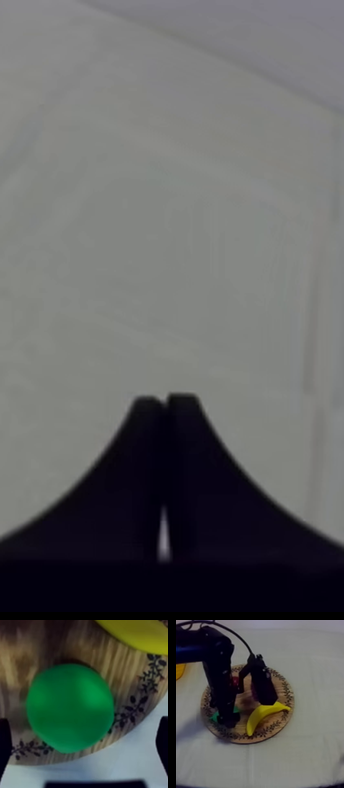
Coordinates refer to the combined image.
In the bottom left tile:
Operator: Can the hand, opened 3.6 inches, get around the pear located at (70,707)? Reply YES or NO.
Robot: YES
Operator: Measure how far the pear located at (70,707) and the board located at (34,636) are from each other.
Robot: 0.075 meters
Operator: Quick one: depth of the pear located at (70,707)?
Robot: 0.151 meters
